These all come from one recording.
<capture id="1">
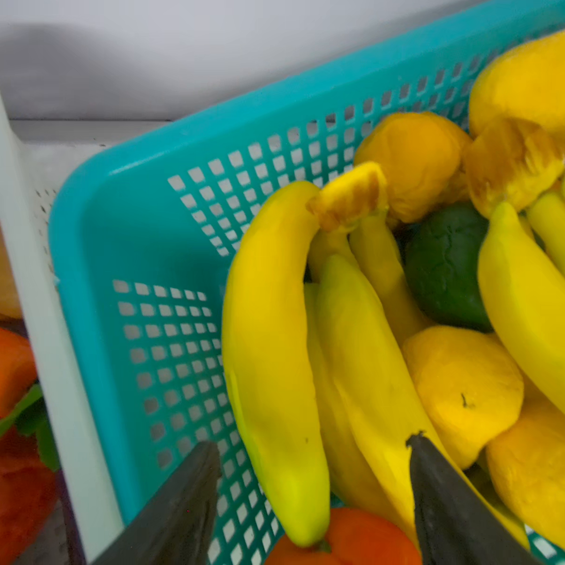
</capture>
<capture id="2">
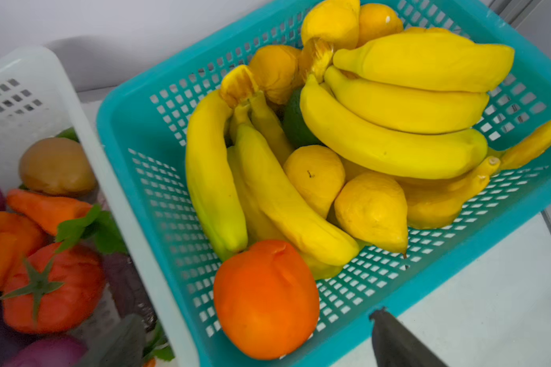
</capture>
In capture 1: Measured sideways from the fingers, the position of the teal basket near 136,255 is 3.4 inches to the left.
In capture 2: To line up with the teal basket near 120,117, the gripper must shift left.
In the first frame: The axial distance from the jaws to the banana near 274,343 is 1.5 inches.
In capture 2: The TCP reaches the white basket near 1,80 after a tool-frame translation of 9.9 inches to the left, 1.8 inches up and 8.7 inches forward.
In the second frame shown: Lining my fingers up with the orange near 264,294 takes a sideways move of 0.3 inches to the right.
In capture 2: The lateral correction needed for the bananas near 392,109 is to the right.
